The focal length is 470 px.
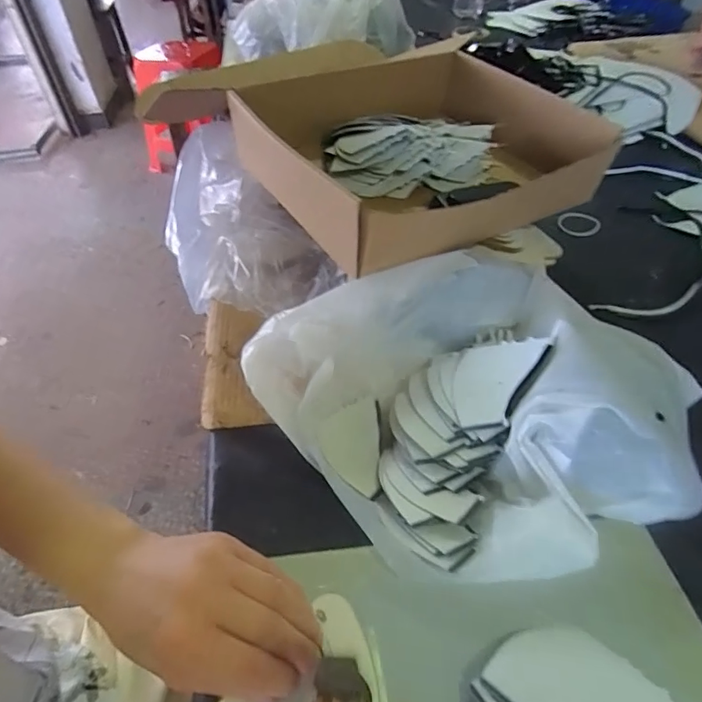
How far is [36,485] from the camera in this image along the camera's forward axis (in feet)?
0.95

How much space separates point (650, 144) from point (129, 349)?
1.42 meters

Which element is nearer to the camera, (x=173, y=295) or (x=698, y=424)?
(x=698, y=424)

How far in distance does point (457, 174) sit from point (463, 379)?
27.4cm

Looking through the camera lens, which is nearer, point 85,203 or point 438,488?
point 438,488

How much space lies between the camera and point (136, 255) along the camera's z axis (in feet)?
5.78

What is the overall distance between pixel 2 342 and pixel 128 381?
0.50 m

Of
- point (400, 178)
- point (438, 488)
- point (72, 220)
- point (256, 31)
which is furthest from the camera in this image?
point (72, 220)

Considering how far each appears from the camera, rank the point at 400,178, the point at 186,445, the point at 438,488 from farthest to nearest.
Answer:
the point at 186,445, the point at 400,178, the point at 438,488

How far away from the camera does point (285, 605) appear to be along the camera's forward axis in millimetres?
268

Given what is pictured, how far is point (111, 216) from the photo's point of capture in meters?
1.93

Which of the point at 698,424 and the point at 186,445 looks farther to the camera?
the point at 186,445

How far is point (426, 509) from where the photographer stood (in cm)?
33.4

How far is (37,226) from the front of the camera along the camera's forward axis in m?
1.94

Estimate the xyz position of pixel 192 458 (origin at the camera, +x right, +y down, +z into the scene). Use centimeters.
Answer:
(-41.7, 27.9, 120.3)

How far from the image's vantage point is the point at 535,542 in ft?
1.00

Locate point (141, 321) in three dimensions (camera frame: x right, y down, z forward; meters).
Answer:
(-0.728, -0.103, 1.563)

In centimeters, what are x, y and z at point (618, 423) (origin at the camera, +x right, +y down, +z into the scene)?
(16.8, 4.6, 30.9)

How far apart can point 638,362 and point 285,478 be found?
11.28 inches

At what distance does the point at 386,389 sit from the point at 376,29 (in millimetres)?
854

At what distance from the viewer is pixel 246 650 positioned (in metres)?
0.25

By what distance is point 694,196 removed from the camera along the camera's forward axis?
67.5 centimetres

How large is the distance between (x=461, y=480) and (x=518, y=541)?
0.06 metres
